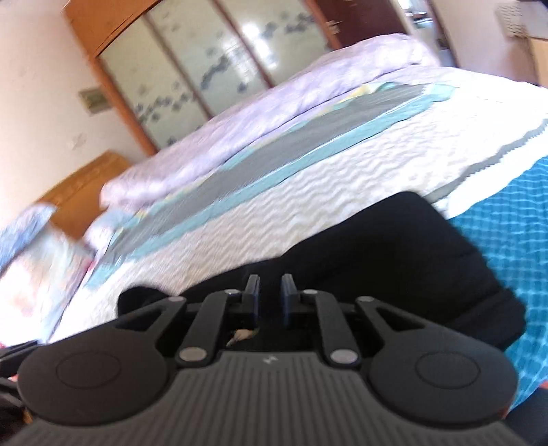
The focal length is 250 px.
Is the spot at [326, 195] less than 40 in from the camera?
yes
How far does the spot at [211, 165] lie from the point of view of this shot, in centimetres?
114.7 cm
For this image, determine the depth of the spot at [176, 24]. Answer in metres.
1.800 m
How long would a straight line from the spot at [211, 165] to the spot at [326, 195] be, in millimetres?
824 mm
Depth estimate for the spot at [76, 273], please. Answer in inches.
33.2 in
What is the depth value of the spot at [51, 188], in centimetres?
125.5 cm
